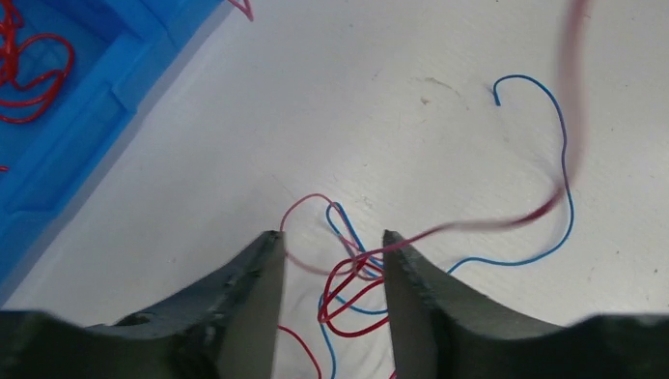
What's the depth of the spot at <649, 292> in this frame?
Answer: 27.3cm.
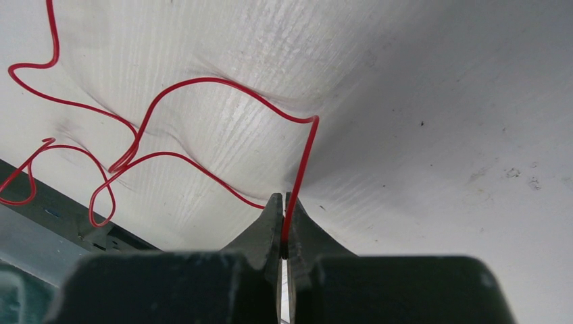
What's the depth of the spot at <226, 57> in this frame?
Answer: 11.6cm.
